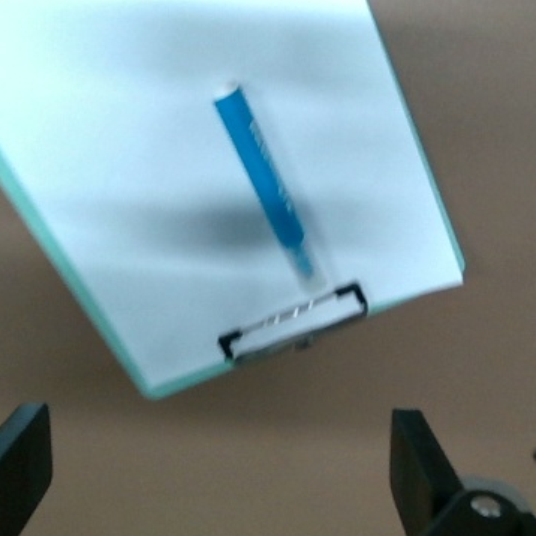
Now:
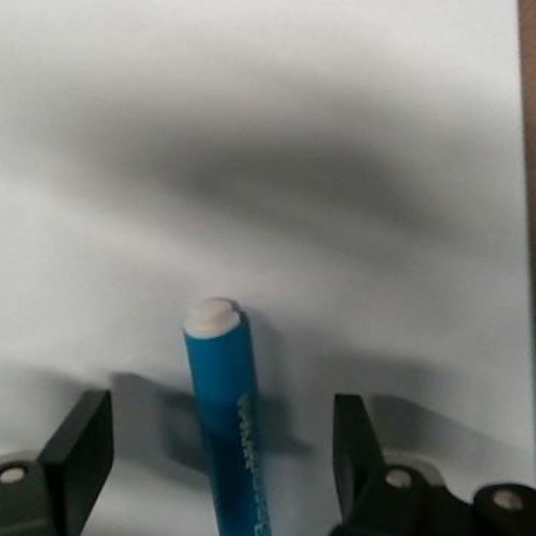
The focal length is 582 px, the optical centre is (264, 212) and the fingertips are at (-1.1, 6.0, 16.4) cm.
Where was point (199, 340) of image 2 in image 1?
[222, 101]
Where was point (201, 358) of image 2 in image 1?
[225, 110]
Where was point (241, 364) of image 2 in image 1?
[244, 109]
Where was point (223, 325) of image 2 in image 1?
[230, 89]
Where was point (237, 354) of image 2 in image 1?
[241, 105]
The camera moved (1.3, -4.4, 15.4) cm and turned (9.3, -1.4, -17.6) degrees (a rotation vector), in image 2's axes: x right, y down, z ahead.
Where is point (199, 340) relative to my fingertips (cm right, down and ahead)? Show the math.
In image 1: (222, 101)
Lens distortion: small
Corrected for the turn = (222, 101) rotated by (-9.3, 1.4, 17.6) degrees = (257, 190)
Shift in y = 190 - 340 = -150 px
Pixels from centre = 190 - 212 = -22 px
Depth = (focal length × move down - pixels from centre × move ahead) / shift = (582 × (-4.4) - (-22) × 15.4) / (-150) = (-2560.8 - (-338.8)) / (-150) = -2222 / (-150) = 14.8 cm
Right of the camera = (x - centre x) × depth / focal length = (199 - 264) × 14.8 / 582 = -1.7 cm
Down from the camera = (y - centre y) × depth / focal length = (340 - 212) × 14.8 / 582 = 3.3 cm
From the fingertips = (right, down, depth) - fingertips = (-1.7, 3.3, 14.8) - (-1.1, 6.0, 16.4) = (-0.6, -2.7, -1.6) cm
Between the fingers? no
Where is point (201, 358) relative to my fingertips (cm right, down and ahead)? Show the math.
In image 1: (225, 110)
Lens distortion: small
Corrected for the turn = (225, 110) rotated by (-9.3, 1.4, 17.6) degrees = (257, 199)
Shift in y = 199 - 358 = -159 px
Pixels from centre = 199 - 212 = -13 px
Depth = (focal length × move down - pixels from centre × move ahead) / shift = (582 × (-4.4) - (-13) × 15.4) / (-159) = (-2560.8 - (-200.2)) / (-159) = -2360.6 / (-159) = 14.8 cm
Right of the camera = (x - centre x) × depth / focal length = (201 - 264) × 14.8 / 582 = -1.6 cm
Down from the camera = (y - centre y) × depth / focal length = (358 - 212) × 14.8 / 582 = 3.7 cm
From the fingertips = (right, down, depth) - fingertips = (-1.6, 3.7, 14.8) - (-1.1, 6.0, 16.4) = (-0.5, -2.3, -1.6) cm
Between the fingers? no
